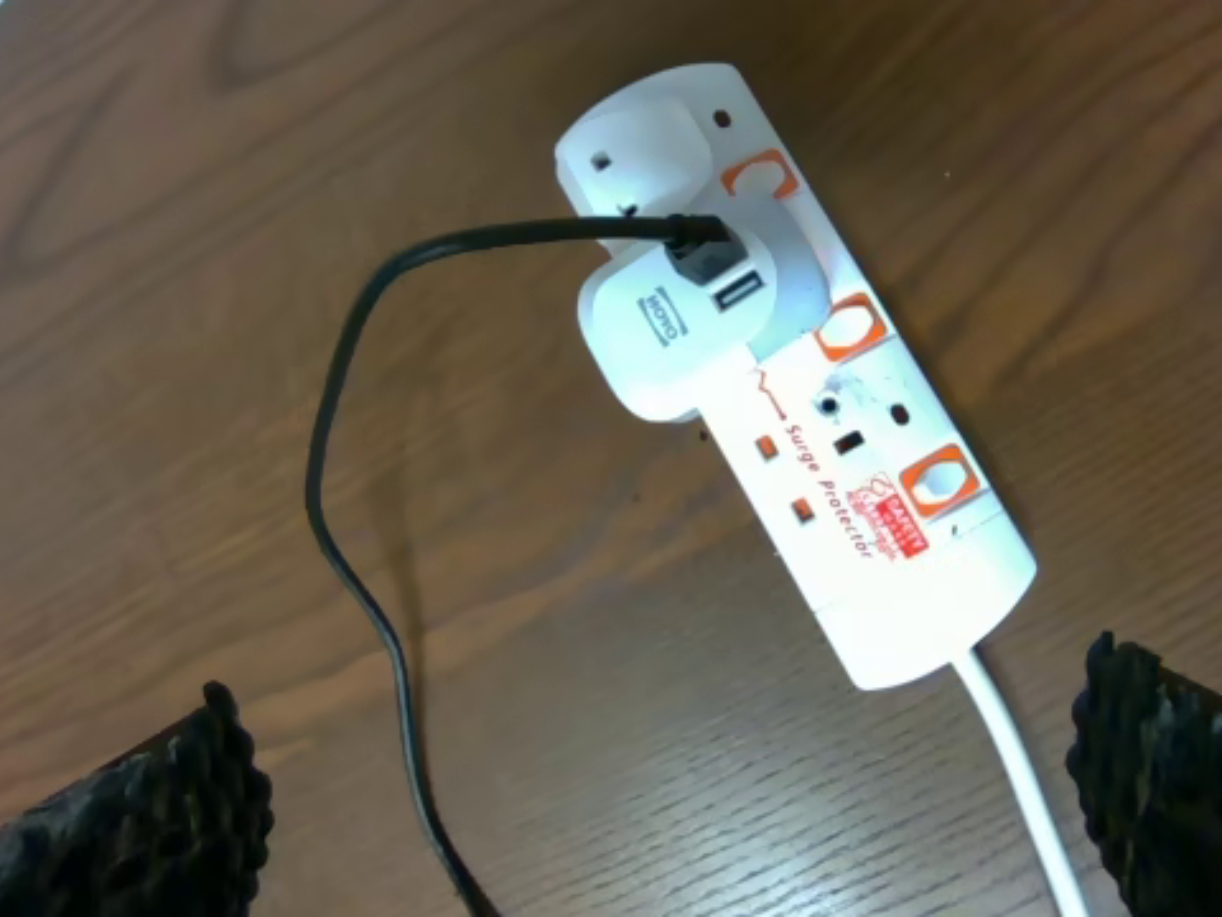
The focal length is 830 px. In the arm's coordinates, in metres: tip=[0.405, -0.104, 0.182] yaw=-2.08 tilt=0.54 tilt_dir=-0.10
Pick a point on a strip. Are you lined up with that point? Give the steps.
Strip: at (854, 472)
Where the gripper would land: (774, 593)
Offset right in the image ≈ 0.025 m
Offset up in the image ≈ 0.041 m
Image right, in the arm's axes = (cos(yaw), sin(yaw)) = (cos(-2.08), sin(-2.08)) = (-0.487, -0.873)
Image up, in the arm's axes = (-sin(yaw), cos(yaw)) = (0.873, -0.487)
Move = offset right × image right + offset up × image up = 0.025 × (-0.487, -0.873) + 0.041 × (0.873, -0.487) = (0.024, -0.042) m
New position = tip + move = (0.405, -0.104) + (0.024, -0.042) = (0.429, -0.146) m
Length of the move = √(0.024² + (-0.042)²) = 0.048 m
Lined up (within 0.02 m)? 0.048 ≥ 0.02, so no
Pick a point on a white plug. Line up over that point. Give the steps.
White plug: at (675, 334)
Where the gripper would land: (774, 593)
Offset right in the image ≈ -0.022 m
Offset up in the image ≈ 0.077 m
Image right, in the arm's axes = (cos(yaw), sin(yaw)) = (cos(-2.08), sin(-2.08)) = (-0.487, -0.873)
Image up, in the arm's axes = (-sin(yaw), cos(yaw)) = (0.873, -0.487)
Move = offset right × image right + offset up × image up = -0.022 × (-0.487, -0.873) + 0.077 × (0.873, -0.487) = (0.078, -0.018) m
New position = tip + move = (0.405, -0.104) + (0.078, -0.018) = (0.483, -0.122) m
Length of the move = √(0.078² + (-0.018)²) = 0.080 m
Lined up before the move (within 0.02 m)? 0.080 ≥ 0.02, so no
